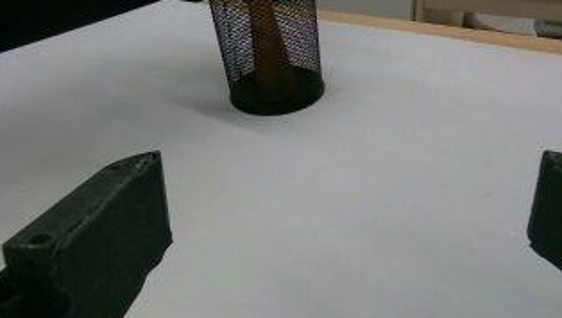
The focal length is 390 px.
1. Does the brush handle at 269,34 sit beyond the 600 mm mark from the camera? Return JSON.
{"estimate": false}
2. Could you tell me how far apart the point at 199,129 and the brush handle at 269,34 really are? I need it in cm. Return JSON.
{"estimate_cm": 9.2}
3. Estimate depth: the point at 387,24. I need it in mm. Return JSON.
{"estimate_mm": 488}
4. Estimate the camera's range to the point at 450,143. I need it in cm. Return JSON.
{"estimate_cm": 25.3}
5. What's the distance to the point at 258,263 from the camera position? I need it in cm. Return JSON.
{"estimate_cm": 19.8}
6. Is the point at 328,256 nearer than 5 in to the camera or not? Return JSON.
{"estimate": false}
